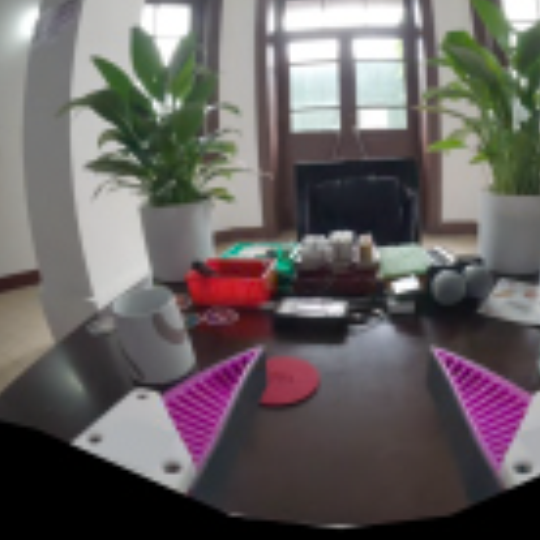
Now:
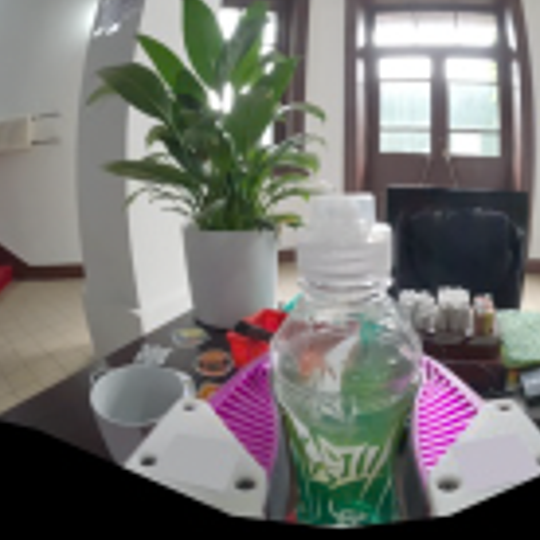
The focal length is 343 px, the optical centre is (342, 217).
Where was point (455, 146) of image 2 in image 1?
[364, 122]
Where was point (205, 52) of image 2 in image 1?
[150, 72]
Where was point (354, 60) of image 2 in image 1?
[264, 46]
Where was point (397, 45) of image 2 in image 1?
[306, 29]
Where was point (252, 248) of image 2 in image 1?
[194, 216]
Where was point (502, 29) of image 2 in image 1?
[409, 9]
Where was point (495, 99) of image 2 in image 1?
[401, 75]
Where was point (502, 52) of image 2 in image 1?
[409, 31]
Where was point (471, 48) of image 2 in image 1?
[378, 29]
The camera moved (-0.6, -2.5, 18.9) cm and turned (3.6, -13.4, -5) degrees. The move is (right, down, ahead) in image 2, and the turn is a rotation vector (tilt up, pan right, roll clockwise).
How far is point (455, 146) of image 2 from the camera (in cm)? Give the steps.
In image 1: (364, 122)
Lens distortion: too large to triangulate
Depth ≈ 333.5 cm
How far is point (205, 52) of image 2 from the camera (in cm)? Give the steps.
In image 1: (150, 72)
Lens distortion: too large to triangulate
Depth ≈ 46.0 cm
